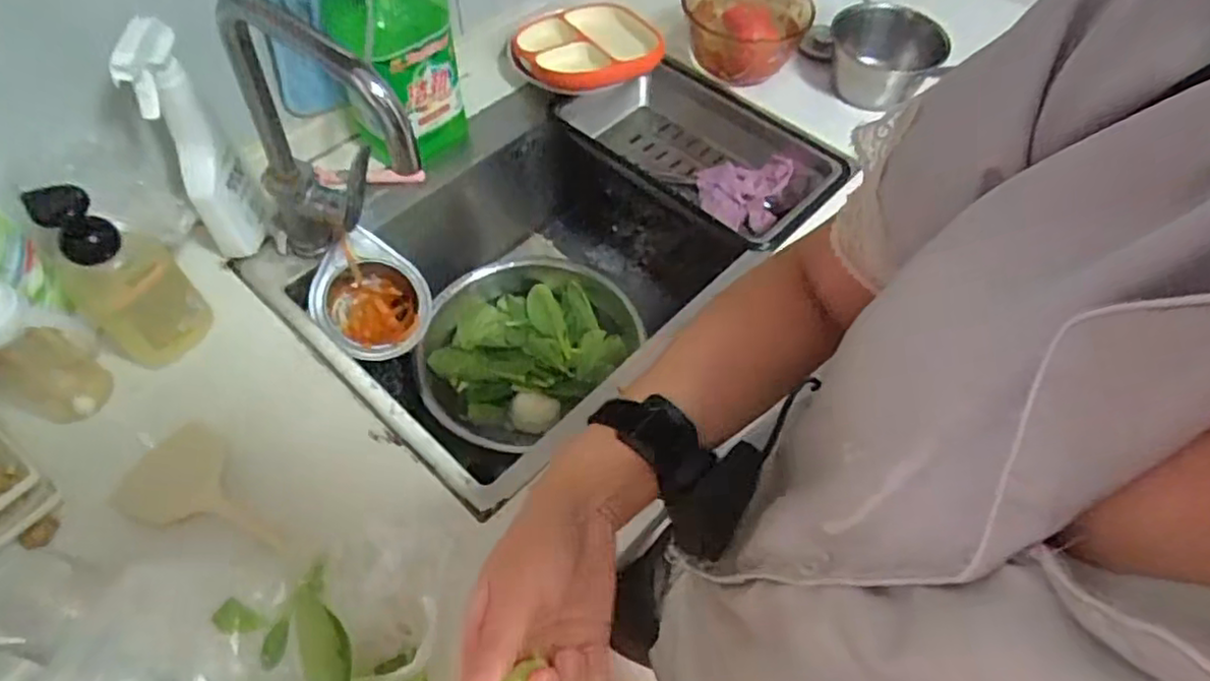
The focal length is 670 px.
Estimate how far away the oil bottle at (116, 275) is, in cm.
64.3
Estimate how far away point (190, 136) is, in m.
0.66
